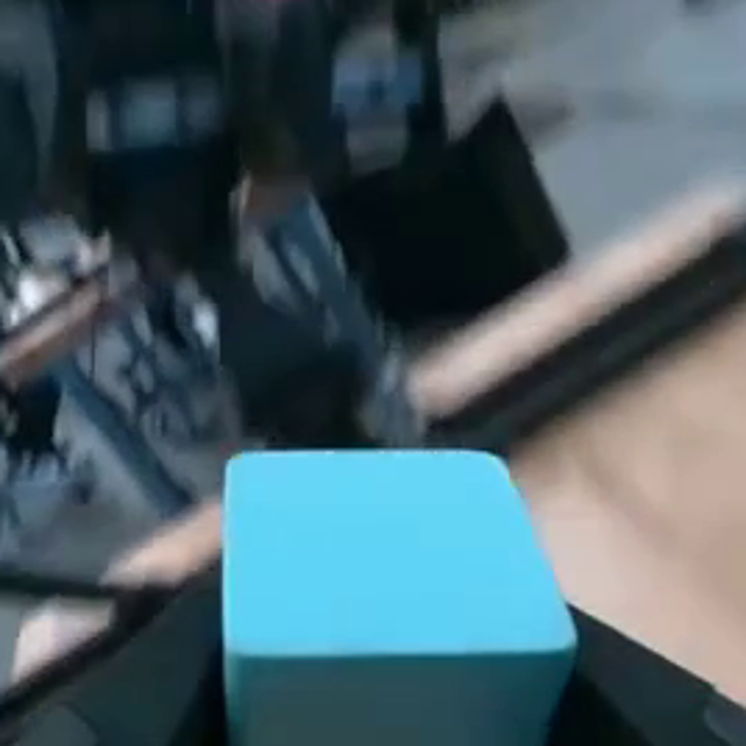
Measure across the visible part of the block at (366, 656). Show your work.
True span ≈ 3.0 cm
Edges: (224, 656), (574, 656)
Span in pixels = 574 − 224 = 350 px
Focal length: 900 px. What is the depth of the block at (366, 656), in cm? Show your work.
Depth = focal length × true span / span in pixels = 900 × 3.0 / 350 = 7.7 cm
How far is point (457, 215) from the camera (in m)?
2.481
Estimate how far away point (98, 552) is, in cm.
278.8
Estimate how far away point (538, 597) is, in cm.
8.1
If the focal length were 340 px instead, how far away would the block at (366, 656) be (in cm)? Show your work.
Depth = focal length × true span / span in pixels = 340 × 3.0 / 350 = 2.9 cm
